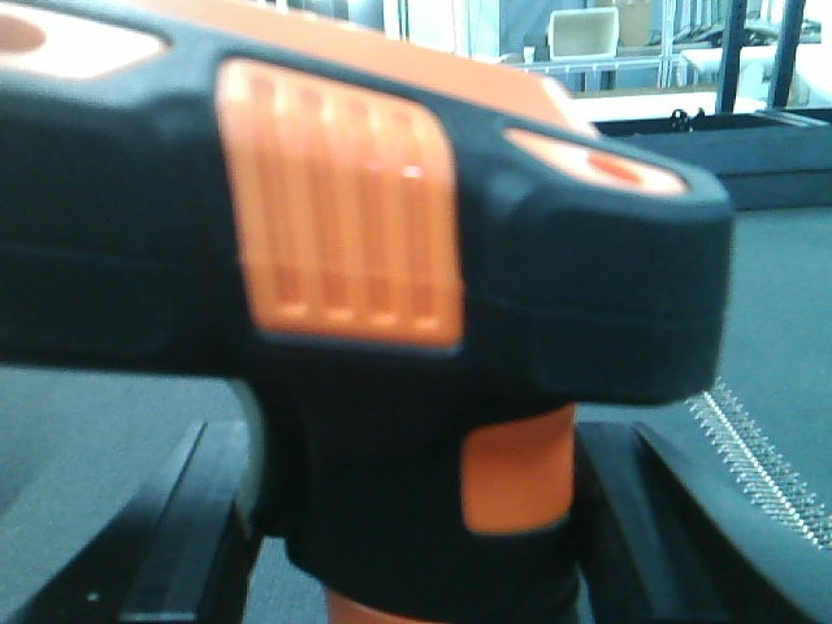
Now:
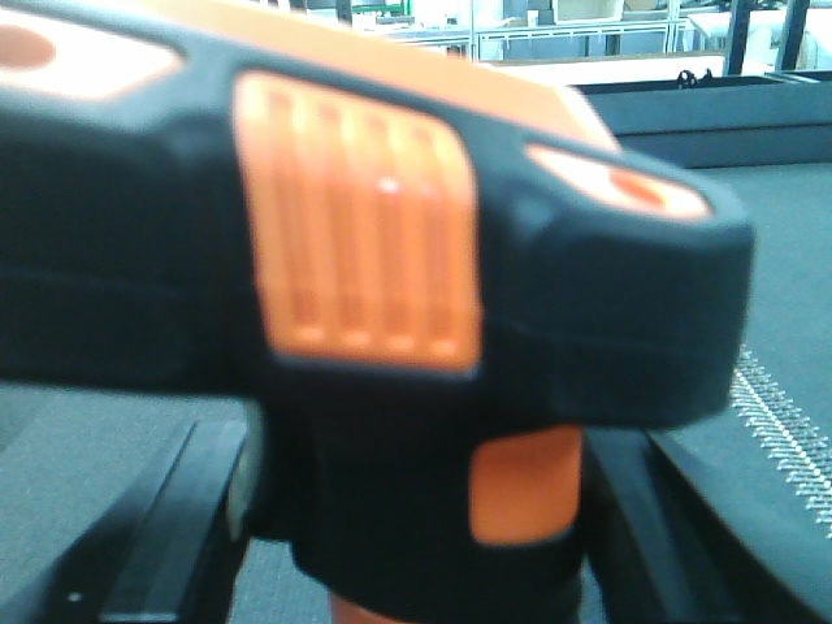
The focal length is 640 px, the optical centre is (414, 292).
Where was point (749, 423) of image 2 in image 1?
[741, 479]
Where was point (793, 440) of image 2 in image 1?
[784, 496]
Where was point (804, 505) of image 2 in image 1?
hidden
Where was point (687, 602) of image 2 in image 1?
on the gripper
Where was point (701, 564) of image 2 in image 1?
on the gripper
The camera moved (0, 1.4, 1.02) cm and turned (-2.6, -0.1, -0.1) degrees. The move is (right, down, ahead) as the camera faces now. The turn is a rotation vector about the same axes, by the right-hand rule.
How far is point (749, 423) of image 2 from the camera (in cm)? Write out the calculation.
In image 1: (741, 479)
Lens distortion: small
Without the rotation = (741, 479) rotated by (2.6, 0.1, 0.1) degrees = (738, 449)
Shift in y = 449 − 423 = 26 px
Pixels from centre = 449 − 292 = 157 px
Depth = (focal length × move down − pixels from centre × move ahead) ÷ shift = (640 × 1.4 − 157 × 1.02) ÷ 26 = (896 − 160.14) ÷ 26 = 735.86 ÷ 26 = 28.3 cm
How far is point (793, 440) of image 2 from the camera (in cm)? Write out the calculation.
In image 1: (784, 496)
Lens distortion: small
Without the rotation = (784, 496) rotated by (2.6, 0.1, 0.1) degrees = (780, 465)
Shift in y = 465 − 440 = 25 px
Pixels from centre = 465 − 292 = 173 px
Depth = (focal length × move down − pixels from centre × move ahead) ÷ shift = (640 × 1.4 − 173 × 1.02) ÷ 25 = (896 − 176.46) ÷ 25 = 719.54 ÷ 25 = 28.8 cm
